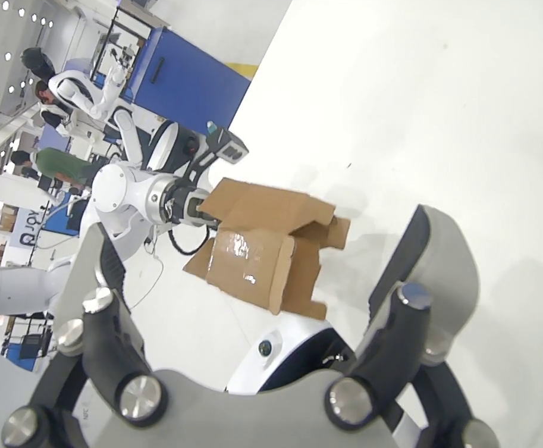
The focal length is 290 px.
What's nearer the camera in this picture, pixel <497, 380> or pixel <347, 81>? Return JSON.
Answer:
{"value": "pixel <497, 380>"}
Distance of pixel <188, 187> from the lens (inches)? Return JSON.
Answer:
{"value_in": 15.3}
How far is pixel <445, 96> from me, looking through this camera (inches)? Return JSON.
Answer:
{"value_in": 15.0}
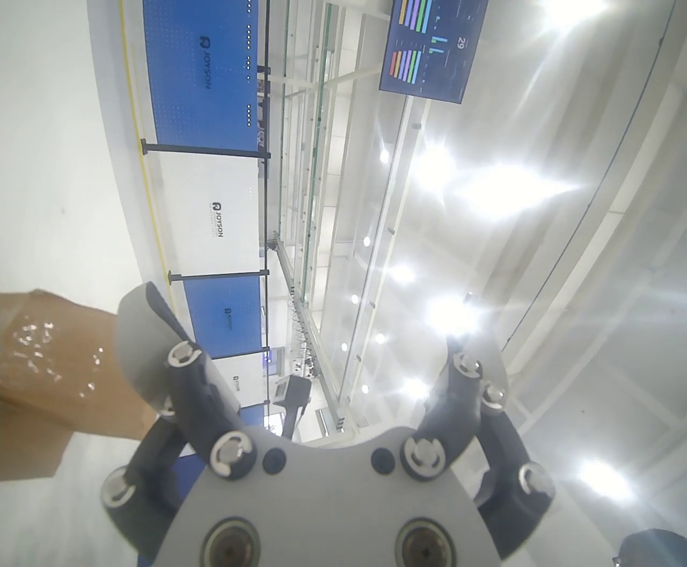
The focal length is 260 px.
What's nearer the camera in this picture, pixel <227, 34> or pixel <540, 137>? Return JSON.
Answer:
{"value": "pixel <227, 34>"}
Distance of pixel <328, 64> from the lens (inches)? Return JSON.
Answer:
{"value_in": 169.4}
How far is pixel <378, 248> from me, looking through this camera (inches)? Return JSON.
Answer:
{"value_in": 216.9}
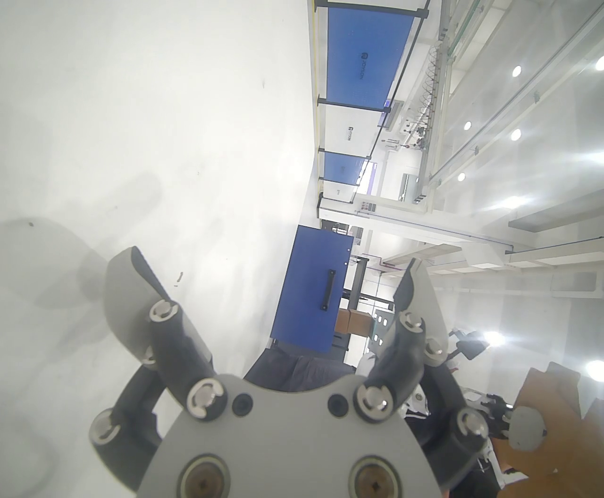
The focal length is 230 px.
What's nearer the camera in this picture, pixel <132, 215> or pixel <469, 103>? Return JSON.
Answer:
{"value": "pixel <132, 215>"}
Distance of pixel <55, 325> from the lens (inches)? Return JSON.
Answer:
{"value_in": 3.5}
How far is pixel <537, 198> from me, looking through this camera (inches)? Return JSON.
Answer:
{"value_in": 160.9}
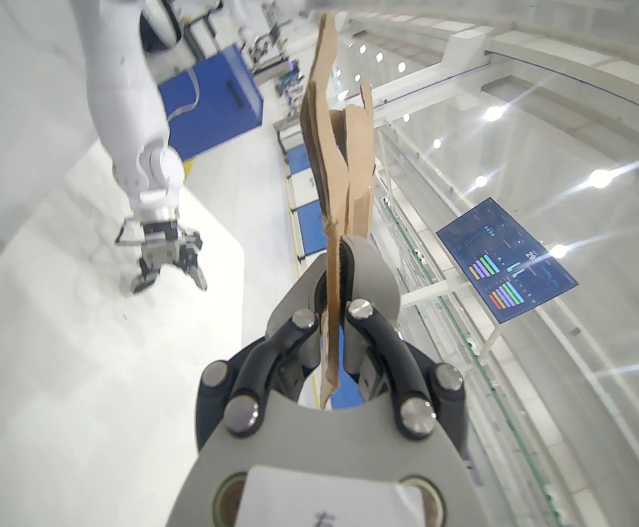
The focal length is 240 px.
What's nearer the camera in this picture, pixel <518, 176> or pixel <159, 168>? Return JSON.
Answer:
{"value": "pixel <159, 168>"}
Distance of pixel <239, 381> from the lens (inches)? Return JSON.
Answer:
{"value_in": 2.6}
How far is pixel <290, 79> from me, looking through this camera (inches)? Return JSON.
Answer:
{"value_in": 220.2}
